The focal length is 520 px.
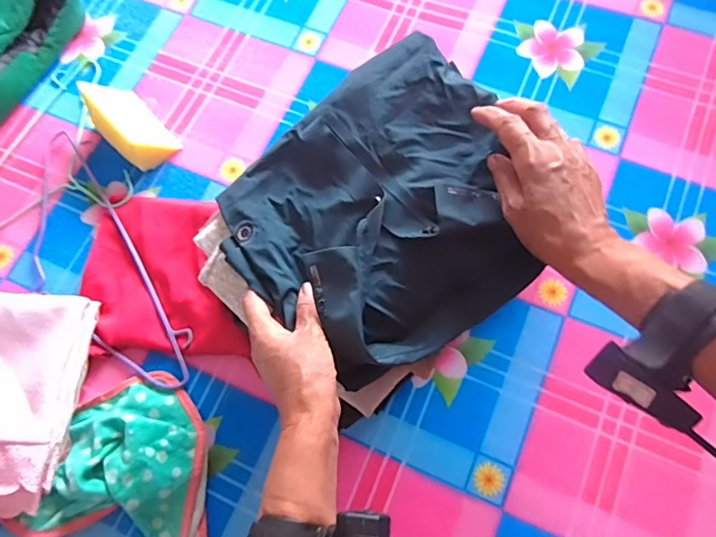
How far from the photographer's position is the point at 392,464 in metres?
0.61

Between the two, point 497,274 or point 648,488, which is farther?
point 648,488

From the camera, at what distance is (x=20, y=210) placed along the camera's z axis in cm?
74.8

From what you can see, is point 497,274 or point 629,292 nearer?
point 629,292

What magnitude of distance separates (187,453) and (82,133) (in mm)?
499

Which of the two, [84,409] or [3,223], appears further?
[3,223]

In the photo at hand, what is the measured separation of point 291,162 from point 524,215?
222mm

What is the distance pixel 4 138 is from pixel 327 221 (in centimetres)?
62.3

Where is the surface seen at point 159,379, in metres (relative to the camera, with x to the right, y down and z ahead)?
(-0.250, 0.140, 0.655)

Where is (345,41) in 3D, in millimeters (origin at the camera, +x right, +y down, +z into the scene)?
(-19, -358, 820)

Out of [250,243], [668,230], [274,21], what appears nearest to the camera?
[250,243]

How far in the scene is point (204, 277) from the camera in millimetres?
495

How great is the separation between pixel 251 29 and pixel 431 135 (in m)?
0.50

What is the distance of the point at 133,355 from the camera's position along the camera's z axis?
666mm

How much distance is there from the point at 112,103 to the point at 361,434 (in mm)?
578

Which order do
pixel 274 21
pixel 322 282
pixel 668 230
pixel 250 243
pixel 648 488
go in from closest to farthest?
pixel 322 282 → pixel 250 243 → pixel 648 488 → pixel 668 230 → pixel 274 21

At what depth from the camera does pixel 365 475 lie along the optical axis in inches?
23.76

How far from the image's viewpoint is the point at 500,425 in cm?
62.5

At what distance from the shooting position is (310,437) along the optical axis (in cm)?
37.1

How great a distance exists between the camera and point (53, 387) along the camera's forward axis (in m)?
0.61

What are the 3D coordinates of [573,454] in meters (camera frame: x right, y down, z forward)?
(0.255, 0.220, 0.611)

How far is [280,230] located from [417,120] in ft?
0.53

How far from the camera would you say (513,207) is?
0.40 m
